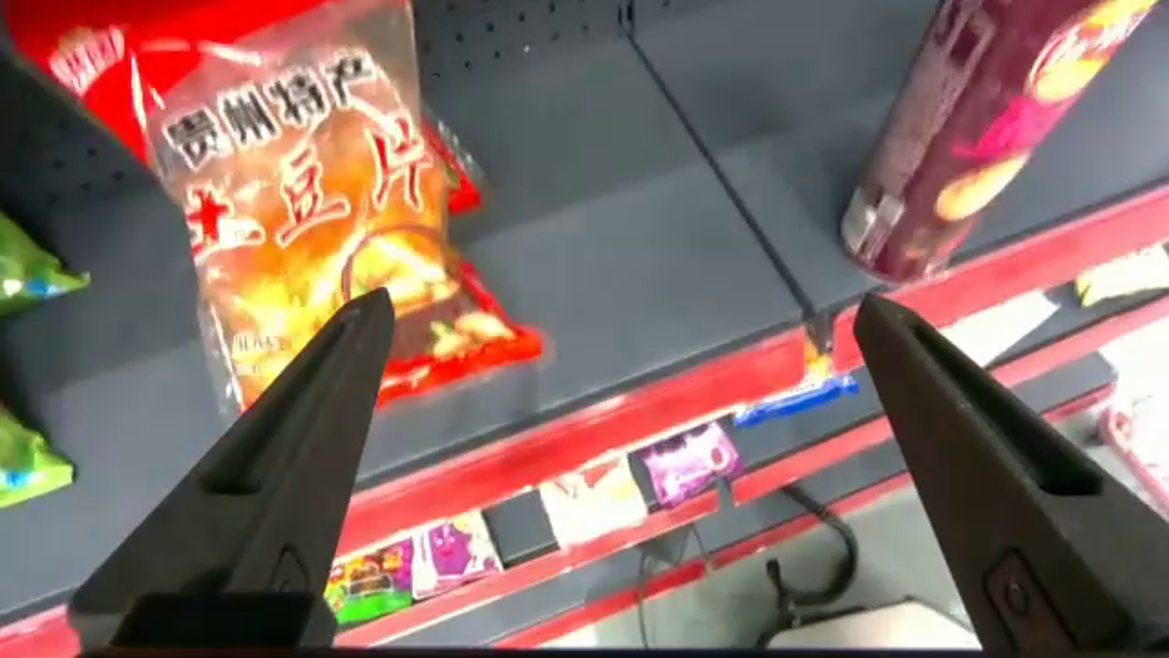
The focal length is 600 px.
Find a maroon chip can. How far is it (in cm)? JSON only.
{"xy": [1012, 55], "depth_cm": 23.0}
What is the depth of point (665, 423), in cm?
36.2
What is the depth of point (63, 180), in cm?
43.7
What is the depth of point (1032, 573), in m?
0.078
